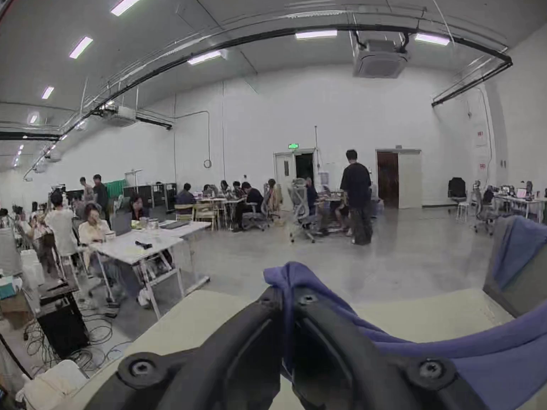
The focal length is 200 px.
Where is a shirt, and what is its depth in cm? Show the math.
Pixel: (356, 183)
Edges: (354, 208), (356, 162)
Apparent span = sqrt((356 - 354)**2 + (208 - 162)**2) = 46 px
Physical span ~ 77.1 cm
Depth = focal length * physical span / apparent span = 200 * 77.1 / 46 = 335.2 cm
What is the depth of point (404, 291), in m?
1.805
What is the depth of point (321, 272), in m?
2.496
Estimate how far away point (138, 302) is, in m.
1.586
